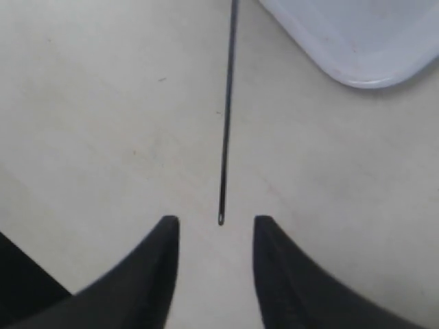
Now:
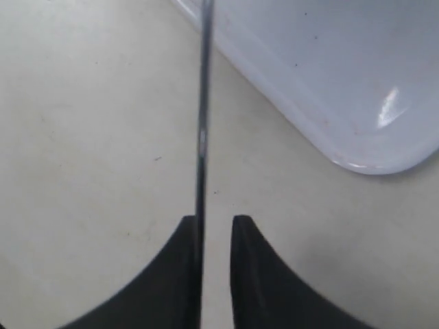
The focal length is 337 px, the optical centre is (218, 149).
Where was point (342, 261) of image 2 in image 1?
[334, 173]
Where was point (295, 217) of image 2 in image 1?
[293, 133]
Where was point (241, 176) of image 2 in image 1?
[242, 95]
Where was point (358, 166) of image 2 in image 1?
[354, 81]
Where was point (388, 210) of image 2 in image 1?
[380, 124]
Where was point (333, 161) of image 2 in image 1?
[331, 77]
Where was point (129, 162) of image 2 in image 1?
[134, 84]
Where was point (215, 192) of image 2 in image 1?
[217, 111]
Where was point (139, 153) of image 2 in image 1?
[144, 75]
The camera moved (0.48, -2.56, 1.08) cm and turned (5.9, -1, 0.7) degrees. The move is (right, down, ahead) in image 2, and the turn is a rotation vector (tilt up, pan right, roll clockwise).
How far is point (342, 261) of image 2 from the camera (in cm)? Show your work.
In image 1: (334, 173)
Lens distortion: small
Without the rotation = (334, 173) rotated by (-5.9, 1, -0.7) degrees = (343, 207)
Shift in y = 207 − 261 = -54 px
Pixels from centre = 207 − 149 = 58 px
Depth = (focal length × move down − pixels from centre × move ahead) / shift = (337 × (-2.56) − 58 × 1.08) / (-54) = (-862.72 − 62.64) / (-54) = -925.36 / (-54) = 17.1 cm
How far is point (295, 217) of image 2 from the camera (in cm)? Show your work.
In image 1: (293, 133)
Lens distortion: small
Without the rotation = (293, 133) rotated by (-5.9, 1, -0.7) degrees = (299, 167)
Shift in y = 167 − 217 = -50 px
Pixels from centre = 167 − 149 = 18 px
Depth = (focal length × move down − pixels from centre × move ahead) / shift = (337 × (-2.56) − 18 × 1.08) / (-50) = (-862.72 − 19.44) / (-50) = -882.16 / (-50) = 17.6 cm
